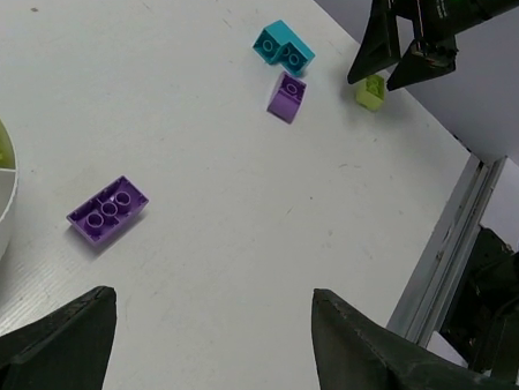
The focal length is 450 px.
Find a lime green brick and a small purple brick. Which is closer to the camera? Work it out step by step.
Lime green brick: at (370, 88), depth ≈ 60.4 cm
Small purple brick: at (102, 217), depth ≈ 36.4 cm
Comparison: 36.4 < 60.4
Answer: small purple brick
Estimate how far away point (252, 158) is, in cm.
49.0
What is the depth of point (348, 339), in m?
0.102
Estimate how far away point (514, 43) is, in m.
0.623
